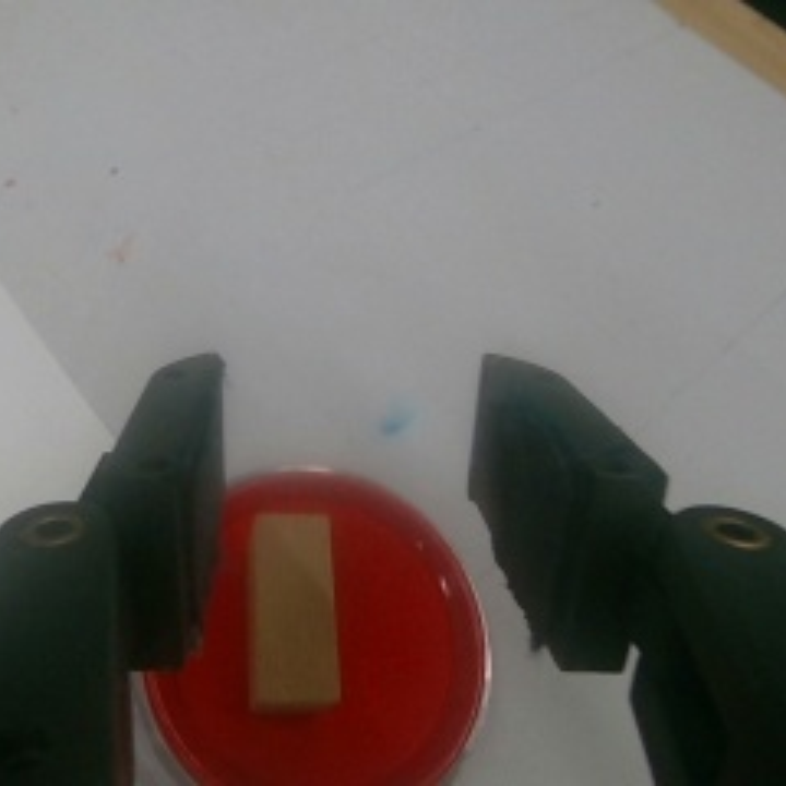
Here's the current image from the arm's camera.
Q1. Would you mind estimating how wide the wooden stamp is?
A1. 16 millimeters.

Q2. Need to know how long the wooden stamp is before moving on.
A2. 36 millimeters.

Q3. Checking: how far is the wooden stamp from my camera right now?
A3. 131 millimeters.

